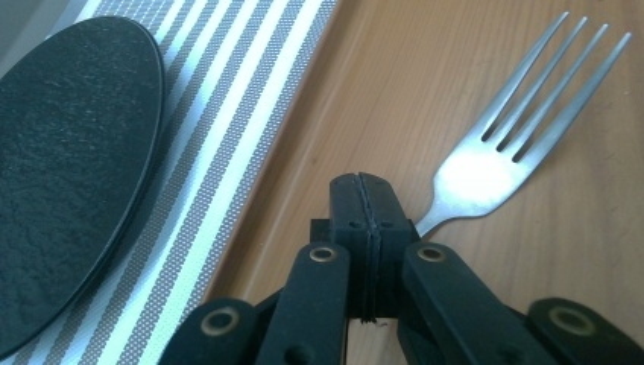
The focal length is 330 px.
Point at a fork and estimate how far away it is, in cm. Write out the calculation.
Location: (492, 160)
Opposite edges: (488, 106), (547, 152)
Apparent span = sqrt((547 - 488)^2 + (152 - 106)^2) = 75 px
Real span: about 2.4 cm
Depth = focal length * real span / apparent span = 330 * 2.4 / 75 = 10.6 cm
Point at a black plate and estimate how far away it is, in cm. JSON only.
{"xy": [81, 90], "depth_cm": 21.2}
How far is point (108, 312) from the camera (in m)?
0.154
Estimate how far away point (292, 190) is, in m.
0.135
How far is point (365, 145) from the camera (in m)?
0.129
